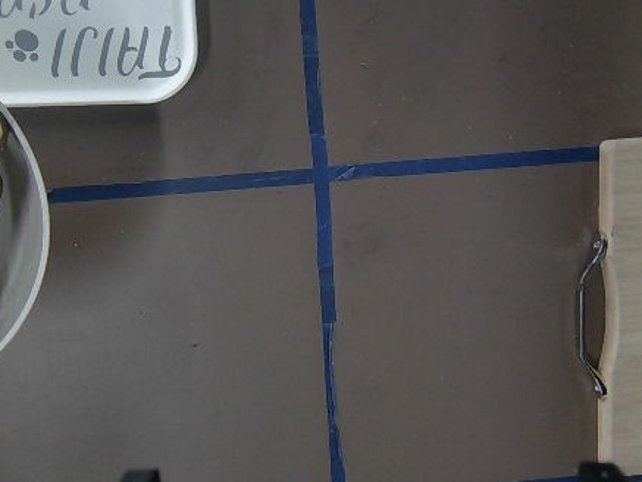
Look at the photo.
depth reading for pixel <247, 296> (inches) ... 18.1
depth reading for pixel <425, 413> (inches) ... 19.0
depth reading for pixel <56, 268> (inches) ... 17.5
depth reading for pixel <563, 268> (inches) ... 18.6
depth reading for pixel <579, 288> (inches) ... 18.6
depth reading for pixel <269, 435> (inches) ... 18.8
